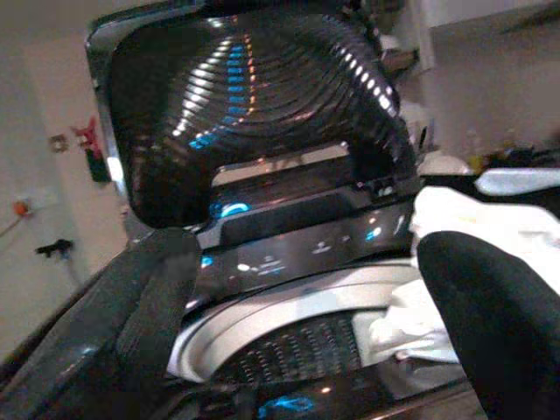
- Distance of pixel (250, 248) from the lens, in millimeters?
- 598 millimeters
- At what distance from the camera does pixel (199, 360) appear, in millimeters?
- 528 millimeters
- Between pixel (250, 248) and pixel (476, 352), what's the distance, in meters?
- 0.528 meters
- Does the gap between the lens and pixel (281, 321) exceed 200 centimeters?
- nope
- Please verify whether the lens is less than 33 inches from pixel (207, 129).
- yep
